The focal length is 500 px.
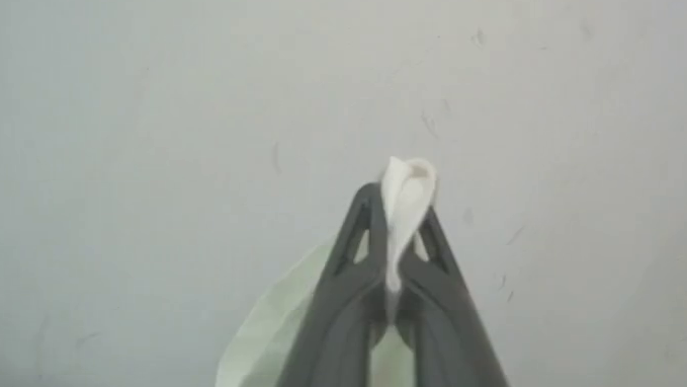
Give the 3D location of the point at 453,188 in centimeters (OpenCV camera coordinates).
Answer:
(10.4, -0.4, 47.4)

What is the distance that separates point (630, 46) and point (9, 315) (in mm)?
616

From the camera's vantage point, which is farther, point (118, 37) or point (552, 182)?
point (552, 182)

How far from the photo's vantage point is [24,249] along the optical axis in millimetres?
466

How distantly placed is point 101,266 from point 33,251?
0.183ft

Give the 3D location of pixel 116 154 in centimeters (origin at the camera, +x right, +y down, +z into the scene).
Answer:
(-19.0, -3.4, 44.2)

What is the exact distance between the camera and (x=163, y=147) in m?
0.443

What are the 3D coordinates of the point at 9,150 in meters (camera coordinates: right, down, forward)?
(-0.272, -0.036, 0.435)

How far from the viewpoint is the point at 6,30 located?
0.401m

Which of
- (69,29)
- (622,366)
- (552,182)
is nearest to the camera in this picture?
(69,29)

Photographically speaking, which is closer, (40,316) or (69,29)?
(69,29)

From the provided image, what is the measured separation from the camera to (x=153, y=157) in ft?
1.461

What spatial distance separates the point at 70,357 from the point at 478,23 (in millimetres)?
477

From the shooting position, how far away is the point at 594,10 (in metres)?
0.420

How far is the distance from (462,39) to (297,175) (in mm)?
192

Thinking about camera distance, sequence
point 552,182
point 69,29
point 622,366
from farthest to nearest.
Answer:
point 622,366, point 552,182, point 69,29

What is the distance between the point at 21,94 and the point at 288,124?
0.211 m

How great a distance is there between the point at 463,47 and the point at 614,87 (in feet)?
0.521

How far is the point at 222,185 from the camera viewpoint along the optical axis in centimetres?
45.9

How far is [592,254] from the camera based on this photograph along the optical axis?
51.3 centimetres

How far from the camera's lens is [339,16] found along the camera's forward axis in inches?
16.18

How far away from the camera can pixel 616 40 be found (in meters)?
0.431
